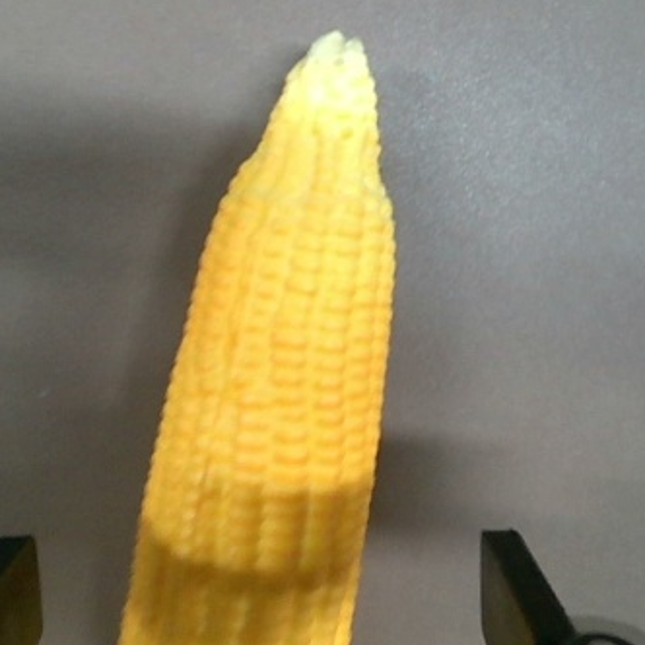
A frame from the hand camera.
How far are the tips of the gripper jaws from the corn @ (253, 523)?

Approximately 1.1 inches.

